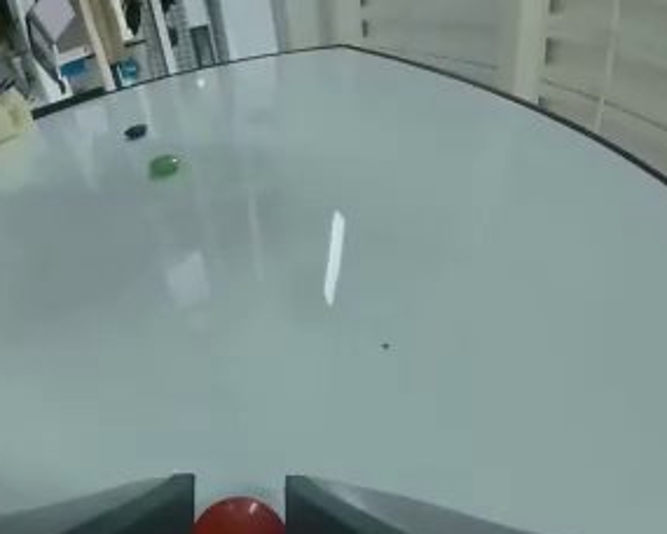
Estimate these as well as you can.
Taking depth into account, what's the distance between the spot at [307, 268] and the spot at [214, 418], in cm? 10.0
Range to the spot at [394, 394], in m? 0.144
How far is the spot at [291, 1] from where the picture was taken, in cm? 244.5
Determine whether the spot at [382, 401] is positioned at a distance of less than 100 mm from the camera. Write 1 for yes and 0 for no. 0
